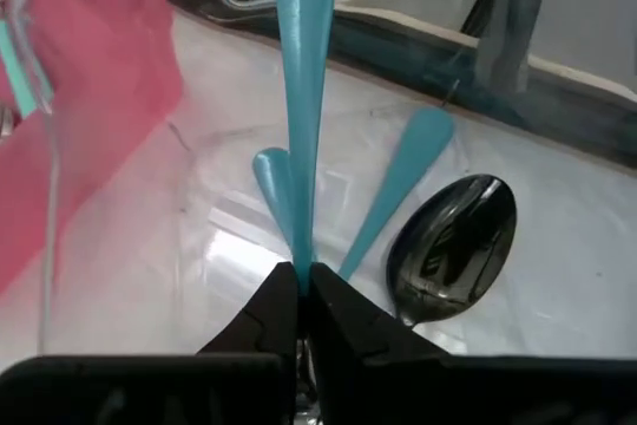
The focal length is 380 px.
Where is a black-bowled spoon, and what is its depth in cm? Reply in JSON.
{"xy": [447, 241], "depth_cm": 16.0}
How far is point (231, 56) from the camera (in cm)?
23.4
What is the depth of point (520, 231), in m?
0.187
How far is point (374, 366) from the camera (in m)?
0.055
